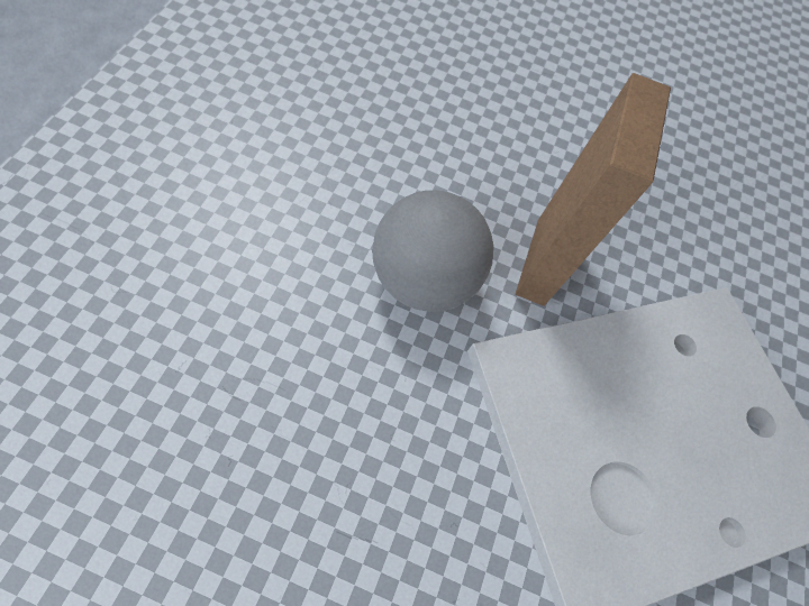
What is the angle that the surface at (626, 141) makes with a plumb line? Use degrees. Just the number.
90
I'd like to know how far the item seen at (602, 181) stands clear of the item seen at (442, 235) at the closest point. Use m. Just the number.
0.02
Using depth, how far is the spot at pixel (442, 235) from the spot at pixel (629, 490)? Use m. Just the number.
0.15
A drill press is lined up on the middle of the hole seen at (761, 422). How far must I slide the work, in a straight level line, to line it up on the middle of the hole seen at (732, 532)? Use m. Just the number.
0.06
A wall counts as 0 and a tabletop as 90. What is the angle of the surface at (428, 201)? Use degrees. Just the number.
65
